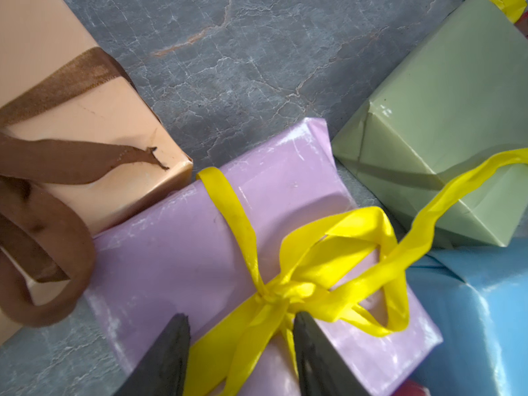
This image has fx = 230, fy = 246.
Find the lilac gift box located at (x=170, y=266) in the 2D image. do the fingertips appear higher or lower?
In the 2D image, the fingertips appear lower than the lilac gift box located at (x=170, y=266).
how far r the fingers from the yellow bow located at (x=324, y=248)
About 5.3 centimetres straight-line.
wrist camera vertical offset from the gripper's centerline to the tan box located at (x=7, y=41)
Jog 10.3 centimetres up.
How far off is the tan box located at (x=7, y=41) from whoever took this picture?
The camera is 11.3 centimetres from the tan box located at (x=7, y=41).
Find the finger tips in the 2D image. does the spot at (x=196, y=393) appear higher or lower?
In the 2D image, the spot at (x=196, y=393) appears lower than the finger tips.
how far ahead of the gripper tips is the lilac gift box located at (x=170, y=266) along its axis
1.3 centimetres ahead.
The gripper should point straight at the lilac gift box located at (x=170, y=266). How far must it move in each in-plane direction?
Correction is 2.9 centimetres left and 1.9 centimetres up.
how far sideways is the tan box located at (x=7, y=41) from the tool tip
Close to 11.6 centimetres left.
